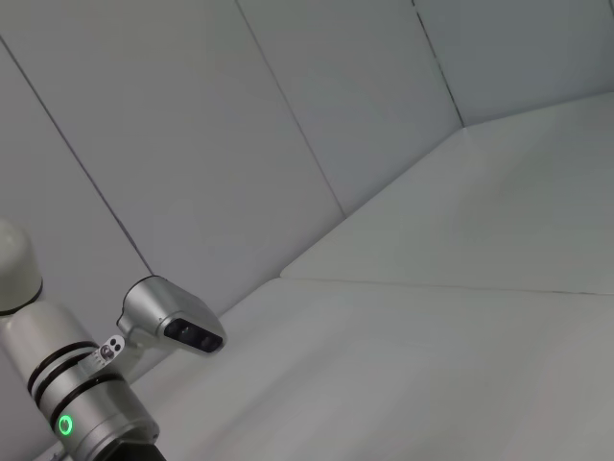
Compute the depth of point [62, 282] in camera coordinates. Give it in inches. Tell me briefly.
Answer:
Looks like 35.0 in.
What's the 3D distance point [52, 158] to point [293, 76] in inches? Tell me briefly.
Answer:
roughly 17.5 in
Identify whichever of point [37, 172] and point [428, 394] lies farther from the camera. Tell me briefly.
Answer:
It's point [37, 172].
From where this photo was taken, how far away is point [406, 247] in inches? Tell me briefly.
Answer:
About 33.9 in.
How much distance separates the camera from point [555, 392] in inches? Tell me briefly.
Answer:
It's about 17.8 in away.
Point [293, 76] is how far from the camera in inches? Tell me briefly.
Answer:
42.5 in, roughly.
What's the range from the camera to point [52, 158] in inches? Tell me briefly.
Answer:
It's about 34.5 in away.
